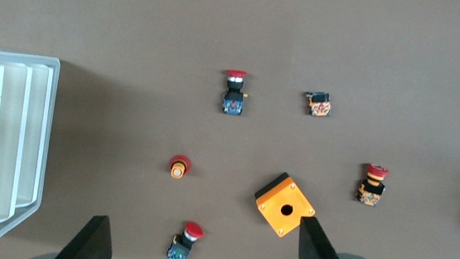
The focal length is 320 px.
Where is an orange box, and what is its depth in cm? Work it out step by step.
Pixel: (282, 202)
Edge pixels: (264, 218), (301, 192)
Apparent span = sqrt((301 - 264)^2 + (218 - 192)^2) = 45 px
Actual span ≈ 7.9 cm
Distance = focal length * actual span / apparent span = 320 * 7.9 / 45 = 56.2 cm
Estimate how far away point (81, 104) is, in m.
0.588
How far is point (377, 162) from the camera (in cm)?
62.5
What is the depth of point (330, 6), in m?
0.583
